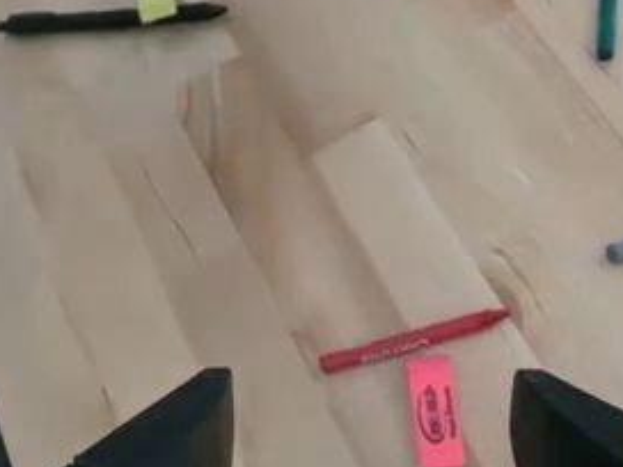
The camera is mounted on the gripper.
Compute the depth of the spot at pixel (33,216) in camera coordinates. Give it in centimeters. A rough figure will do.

40 centimeters

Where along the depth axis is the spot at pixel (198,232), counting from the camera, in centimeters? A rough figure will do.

38 centimeters

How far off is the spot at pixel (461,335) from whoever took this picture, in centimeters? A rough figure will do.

33 centimeters

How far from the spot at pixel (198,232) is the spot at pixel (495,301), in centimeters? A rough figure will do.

15 centimeters

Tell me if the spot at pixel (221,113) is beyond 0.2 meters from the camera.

yes

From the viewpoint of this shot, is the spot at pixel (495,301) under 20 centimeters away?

no

